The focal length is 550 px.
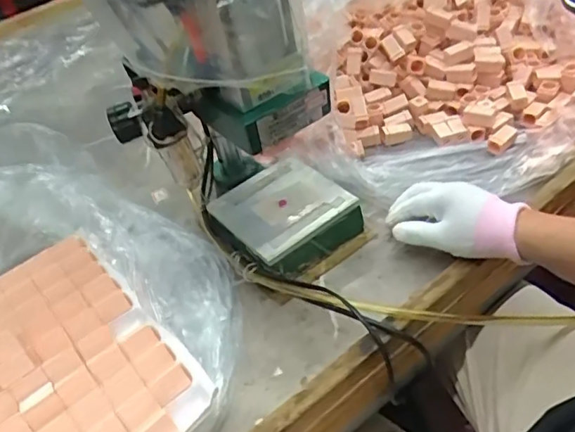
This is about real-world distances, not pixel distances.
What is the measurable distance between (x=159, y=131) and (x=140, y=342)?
7.81 inches

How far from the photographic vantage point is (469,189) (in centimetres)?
52.6

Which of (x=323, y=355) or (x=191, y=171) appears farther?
(x=191, y=171)

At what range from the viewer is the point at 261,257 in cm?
55.2

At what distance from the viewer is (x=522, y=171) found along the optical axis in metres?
0.588

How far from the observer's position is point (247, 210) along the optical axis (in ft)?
1.937

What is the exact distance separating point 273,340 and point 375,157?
279 millimetres

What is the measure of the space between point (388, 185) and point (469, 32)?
11.43 inches

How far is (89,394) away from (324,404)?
19.7 cm

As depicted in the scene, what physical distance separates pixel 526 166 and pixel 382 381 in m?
0.279

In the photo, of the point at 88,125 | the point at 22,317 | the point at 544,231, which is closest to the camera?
the point at 544,231

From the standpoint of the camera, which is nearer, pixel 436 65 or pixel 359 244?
pixel 359 244

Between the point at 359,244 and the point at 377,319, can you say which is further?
the point at 359,244

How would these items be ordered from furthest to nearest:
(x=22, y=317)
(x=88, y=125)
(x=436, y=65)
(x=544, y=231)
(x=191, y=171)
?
(x=88, y=125), (x=436, y=65), (x=191, y=171), (x=22, y=317), (x=544, y=231)

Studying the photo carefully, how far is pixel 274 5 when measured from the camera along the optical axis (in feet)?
1.375

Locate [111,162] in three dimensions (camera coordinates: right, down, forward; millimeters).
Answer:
(-235, -72, 735)

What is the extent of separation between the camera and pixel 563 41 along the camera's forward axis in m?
0.721

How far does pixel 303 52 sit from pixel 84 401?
34.8 centimetres

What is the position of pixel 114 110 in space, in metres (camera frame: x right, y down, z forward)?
(-0.179, -0.108, 0.568)

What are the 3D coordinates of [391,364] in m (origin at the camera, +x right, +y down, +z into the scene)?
(0.095, 0.136, 0.503)

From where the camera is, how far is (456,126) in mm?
675

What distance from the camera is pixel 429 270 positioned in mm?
558

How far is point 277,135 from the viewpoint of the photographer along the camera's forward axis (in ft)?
1.573
